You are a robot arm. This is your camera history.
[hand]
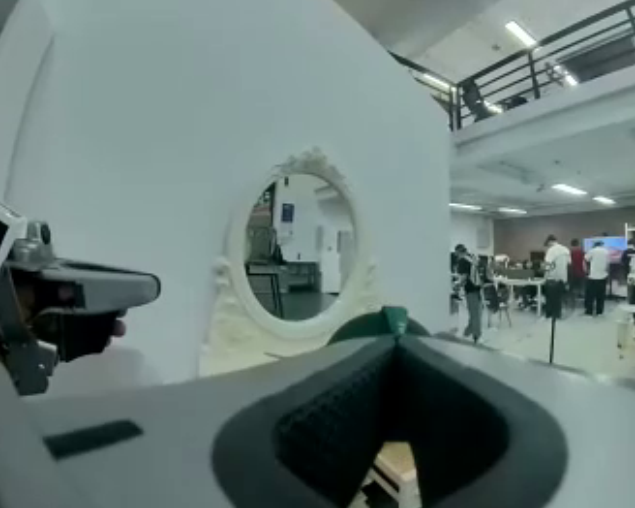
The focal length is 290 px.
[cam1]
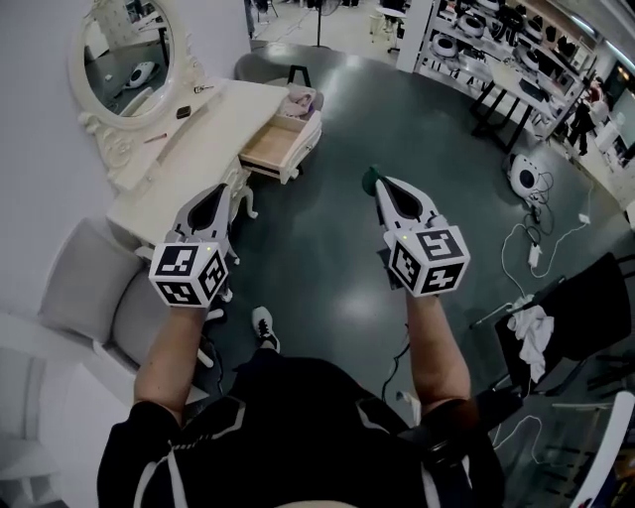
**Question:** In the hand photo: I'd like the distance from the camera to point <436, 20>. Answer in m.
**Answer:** 3.59 m

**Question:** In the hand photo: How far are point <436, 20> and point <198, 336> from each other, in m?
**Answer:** 5.35 m

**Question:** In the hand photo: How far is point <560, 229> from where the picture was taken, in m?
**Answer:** 4.48 m

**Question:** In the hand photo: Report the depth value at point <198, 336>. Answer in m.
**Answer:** 1.01 m

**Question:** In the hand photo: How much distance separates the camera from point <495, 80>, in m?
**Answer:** 2.80 m

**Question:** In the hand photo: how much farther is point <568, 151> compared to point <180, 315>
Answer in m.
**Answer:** 1.53 m

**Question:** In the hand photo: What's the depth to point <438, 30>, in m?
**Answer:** 3.64 m

